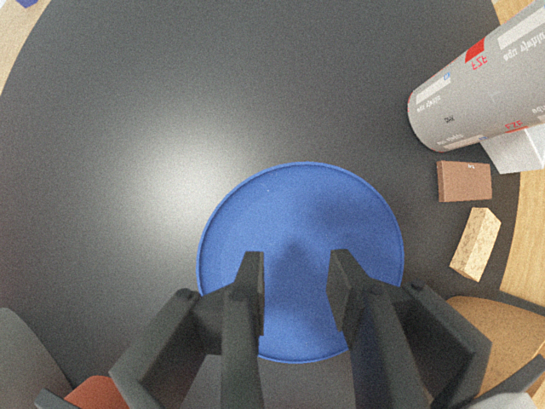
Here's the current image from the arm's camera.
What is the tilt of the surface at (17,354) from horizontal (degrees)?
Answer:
87°.
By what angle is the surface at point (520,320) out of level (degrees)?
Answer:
89°.
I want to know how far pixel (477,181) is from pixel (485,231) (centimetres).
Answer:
4 cm.
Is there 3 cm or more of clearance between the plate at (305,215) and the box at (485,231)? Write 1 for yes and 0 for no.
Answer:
1
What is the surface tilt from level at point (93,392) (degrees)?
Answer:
86°.
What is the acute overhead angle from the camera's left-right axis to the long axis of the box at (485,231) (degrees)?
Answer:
61°.
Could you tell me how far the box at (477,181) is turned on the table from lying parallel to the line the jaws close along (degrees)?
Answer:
2°.
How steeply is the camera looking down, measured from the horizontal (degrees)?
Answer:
89°.
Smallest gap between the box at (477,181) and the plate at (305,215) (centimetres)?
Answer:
5 cm.
